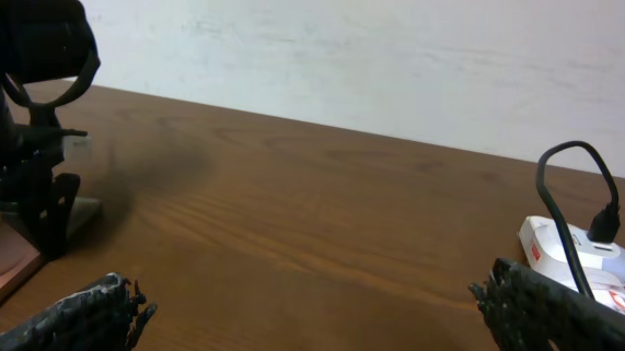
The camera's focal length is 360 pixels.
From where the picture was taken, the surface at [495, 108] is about 54 cm away.
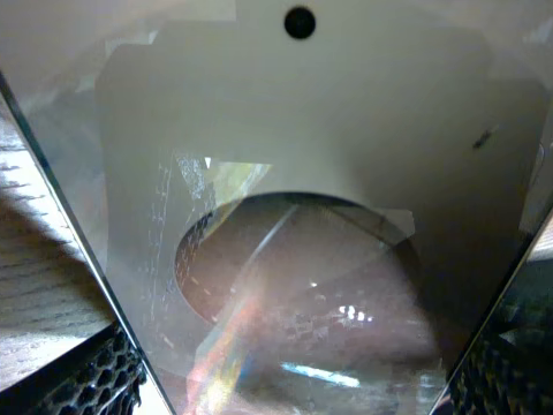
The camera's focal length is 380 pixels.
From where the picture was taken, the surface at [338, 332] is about 9 cm away.
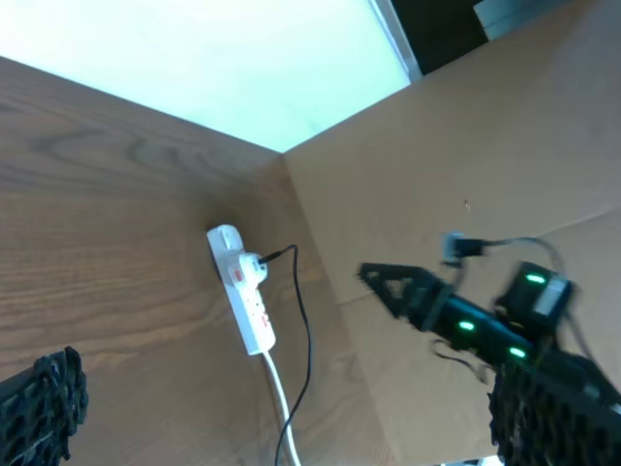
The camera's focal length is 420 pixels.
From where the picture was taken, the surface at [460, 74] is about 91 cm away.
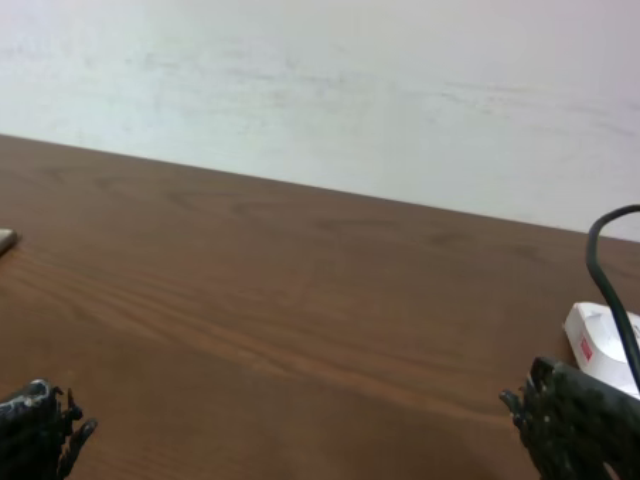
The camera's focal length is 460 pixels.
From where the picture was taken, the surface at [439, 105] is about 54 cm away.
